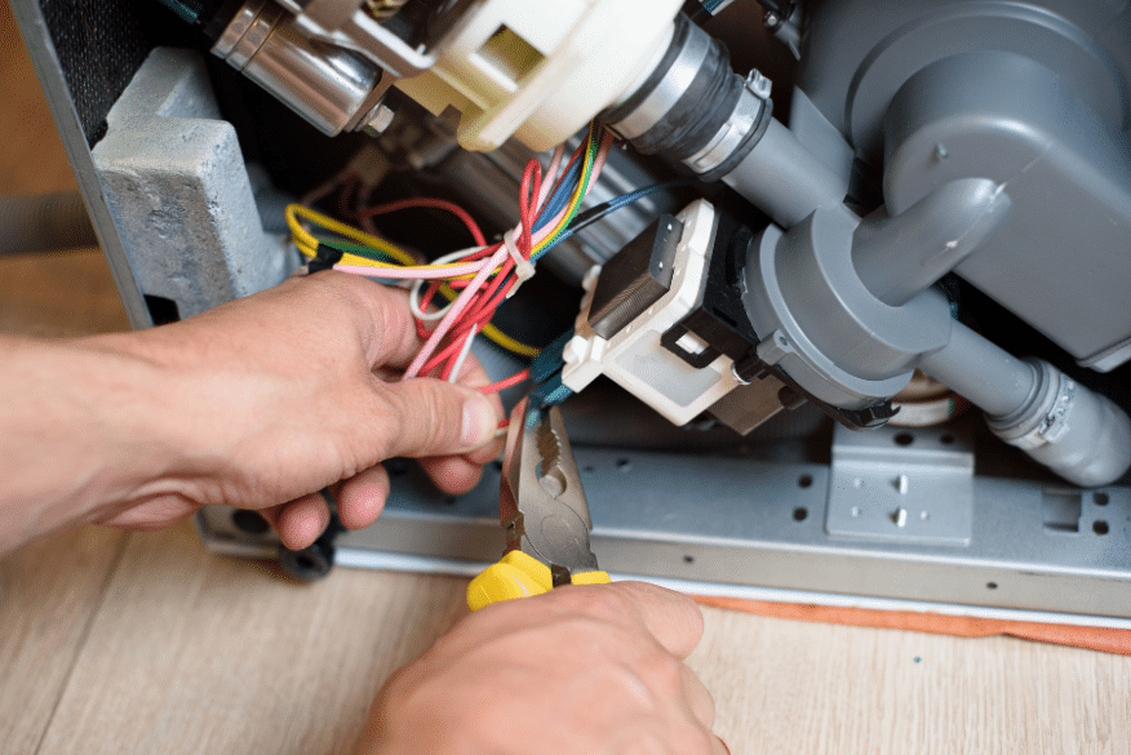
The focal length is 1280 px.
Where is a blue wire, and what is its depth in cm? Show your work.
Pixel: (612, 208)
Edge pixels: (531, 258), (691, 181)
Span in pixels = sqrt((691 - 531)^2 + (258 - 181)^2) = 178 px
True span ≈ 7.2 cm
Distance = focal length * true span / span in pixels = 1280 * 7.2 / 178 = 51.8 cm
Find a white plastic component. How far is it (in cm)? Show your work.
Pixel: (644, 334)
Edge pixels: (634, 394), (709, 203)
Span in pixels = sqrt((709 - 634)^2 + (394 - 203)^2) = 205 px
True span ≈ 8.2 cm
Distance = focal length * true span / span in pixels = 1280 * 8.2 / 205 = 51.2 cm
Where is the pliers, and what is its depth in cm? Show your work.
Pixel: (540, 514)
Edge pixels: (532, 594), (545, 408)
Span in pixels = sqrt((545 - 532)^2 + (594 - 408)^2) = 186 px
True span ≈ 7.3 cm
Distance = focal length * true span / span in pixels = 1280 * 7.3 / 186 = 50.2 cm
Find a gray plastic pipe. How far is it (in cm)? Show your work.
Pixel: (927, 238)
Edge pixels: (860, 279), (1003, 191)
Span in pixels = sqrt((1003 - 860)^2 + (279 - 191)^2) = 168 px
True span ≈ 6.1 cm
Distance = focal length * true span / span in pixels = 1280 * 6.1 / 168 = 46.5 cm
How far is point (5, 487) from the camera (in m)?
0.392
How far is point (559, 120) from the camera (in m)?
0.450
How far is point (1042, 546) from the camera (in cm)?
52.9
